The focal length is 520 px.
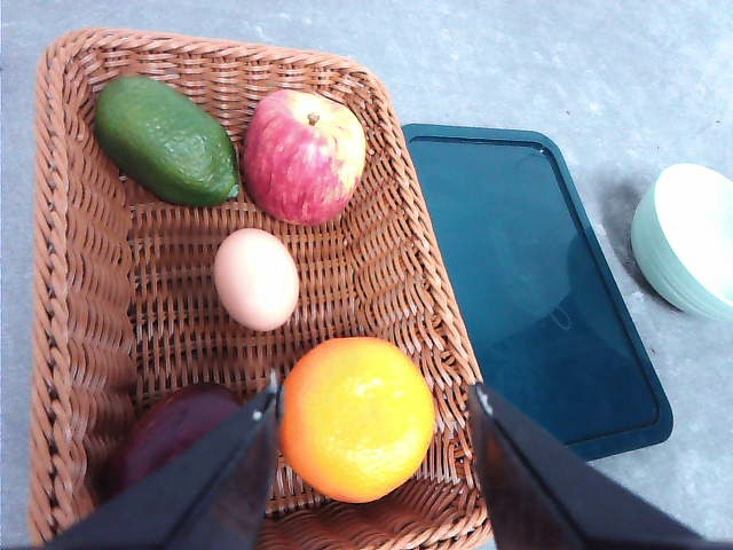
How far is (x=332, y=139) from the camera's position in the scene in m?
0.285

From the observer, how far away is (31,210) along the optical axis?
0.960 ft

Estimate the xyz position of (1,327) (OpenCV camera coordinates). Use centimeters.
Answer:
(-19.0, 2.7, 26.2)

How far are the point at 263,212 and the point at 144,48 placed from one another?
111mm

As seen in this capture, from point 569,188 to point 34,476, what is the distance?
1.369ft

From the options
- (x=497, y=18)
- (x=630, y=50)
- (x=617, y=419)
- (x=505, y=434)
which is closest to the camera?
(x=505, y=434)

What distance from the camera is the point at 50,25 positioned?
0.352 metres

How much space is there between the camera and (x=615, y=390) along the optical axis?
1.233ft

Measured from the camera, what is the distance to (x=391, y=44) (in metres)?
0.466

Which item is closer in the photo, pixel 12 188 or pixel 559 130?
pixel 12 188

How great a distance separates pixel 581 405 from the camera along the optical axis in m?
0.360

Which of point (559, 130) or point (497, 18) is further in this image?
point (497, 18)

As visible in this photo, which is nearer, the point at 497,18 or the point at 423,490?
the point at 423,490

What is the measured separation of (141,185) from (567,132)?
0.382 m

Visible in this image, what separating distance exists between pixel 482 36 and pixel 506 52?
29mm

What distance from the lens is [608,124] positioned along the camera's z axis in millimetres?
527

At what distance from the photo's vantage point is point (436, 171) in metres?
0.411

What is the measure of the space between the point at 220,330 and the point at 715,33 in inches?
30.88

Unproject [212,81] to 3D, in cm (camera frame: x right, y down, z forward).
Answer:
(-10.3, -11.8, 32.0)

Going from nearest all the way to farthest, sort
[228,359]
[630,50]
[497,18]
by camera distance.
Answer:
[228,359] → [497,18] → [630,50]

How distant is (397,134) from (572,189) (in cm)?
19.8

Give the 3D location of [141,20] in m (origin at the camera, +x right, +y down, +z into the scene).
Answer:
(-0.174, -0.184, 0.380)

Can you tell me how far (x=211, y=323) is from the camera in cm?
28.9
